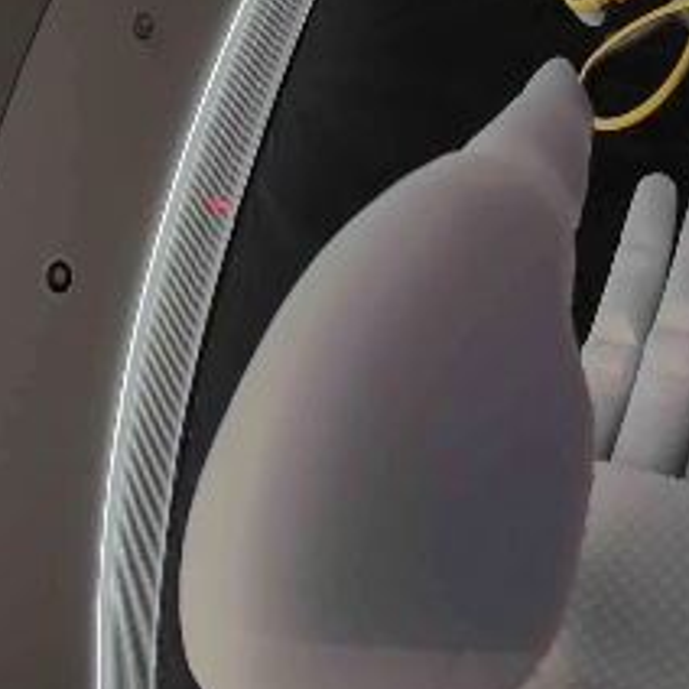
<question>How far back from the lens is point 310,164? Roughly is fine.</question>
<answer>120 cm</answer>
<question>Pick the nearer of point 303,209 and point 186,284.</question>
<answer>Point 303,209</answer>
<question>Between point 125,30 and point 277,69, which is at greater depth?</question>
<answer>Point 277,69</answer>
<question>Say the depth of point 427,53. Roughly is fine.</question>
<answer>91 cm</answer>
<question>What depth would a depth sensor at the camera report for point 388,173? Roughly is fine.</question>
<answer>93 cm</answer>
<question>Point 125,30 to point 310,164, how far? Roughly is fine.</question>
<answer>67 cm</answer>
